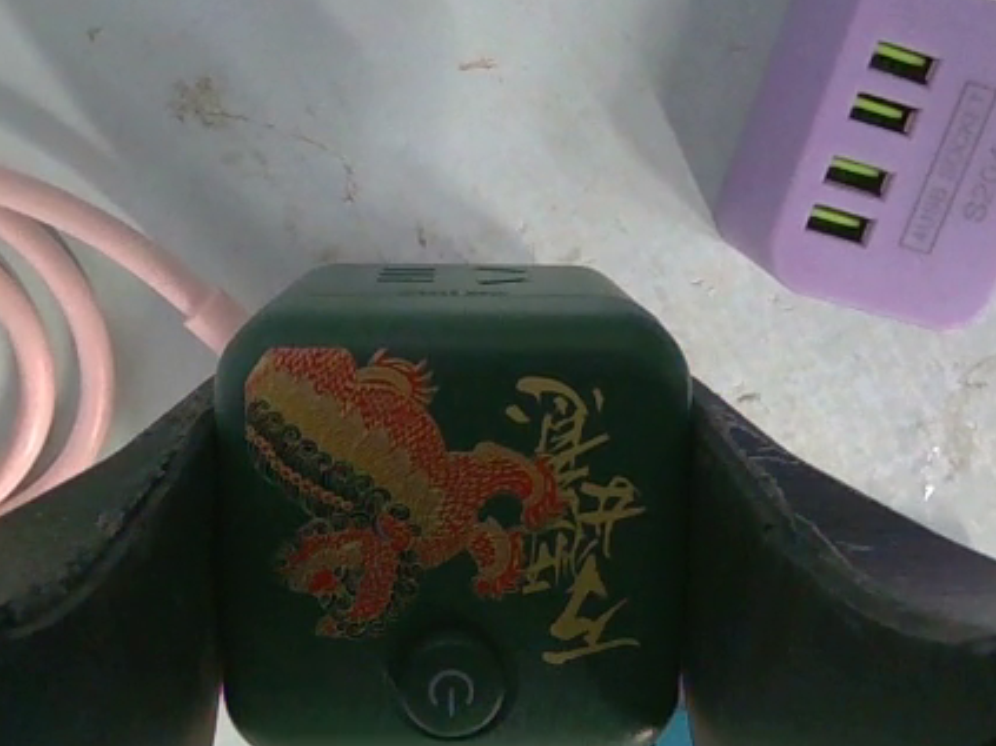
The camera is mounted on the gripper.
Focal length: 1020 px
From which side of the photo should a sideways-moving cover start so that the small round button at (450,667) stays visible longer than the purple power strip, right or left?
right

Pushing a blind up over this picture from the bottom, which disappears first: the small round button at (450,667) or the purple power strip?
the small round button

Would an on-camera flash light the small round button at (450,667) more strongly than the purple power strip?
yes

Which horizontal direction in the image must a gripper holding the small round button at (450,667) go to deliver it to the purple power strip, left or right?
right

